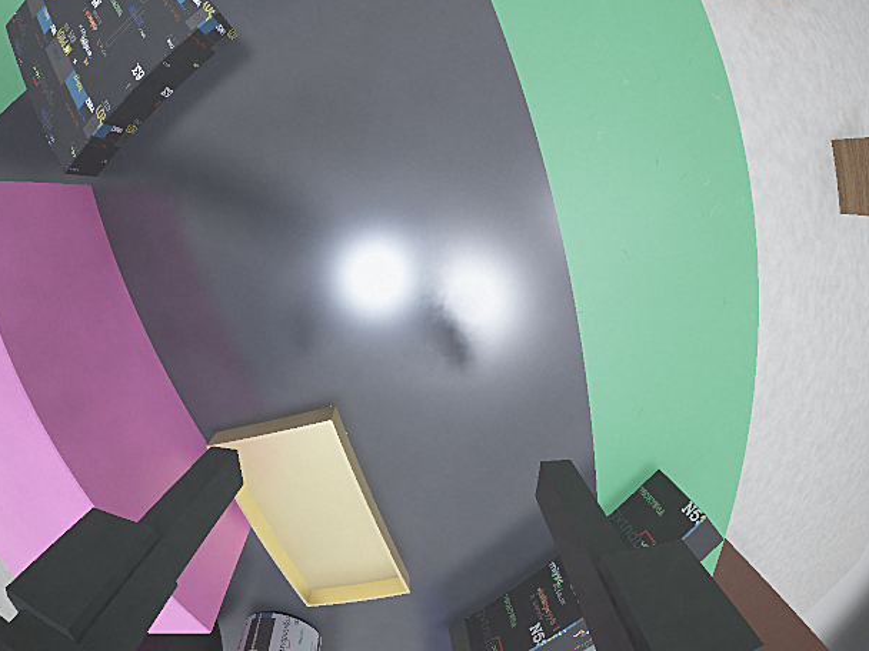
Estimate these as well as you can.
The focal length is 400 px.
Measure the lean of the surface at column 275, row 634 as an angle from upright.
About 0 degrees

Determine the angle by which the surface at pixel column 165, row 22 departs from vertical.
About 90 degrees

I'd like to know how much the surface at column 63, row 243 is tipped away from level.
About 90 degrees

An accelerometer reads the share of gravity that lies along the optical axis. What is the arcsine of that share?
About 74 degrees

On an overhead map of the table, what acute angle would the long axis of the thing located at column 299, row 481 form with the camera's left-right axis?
About 76 degrees

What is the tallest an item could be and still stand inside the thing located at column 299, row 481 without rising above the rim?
About 1.2 cm

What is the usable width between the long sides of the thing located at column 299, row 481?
About 5.8 cm

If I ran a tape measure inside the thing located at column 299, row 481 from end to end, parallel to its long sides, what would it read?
About 11.4 cm

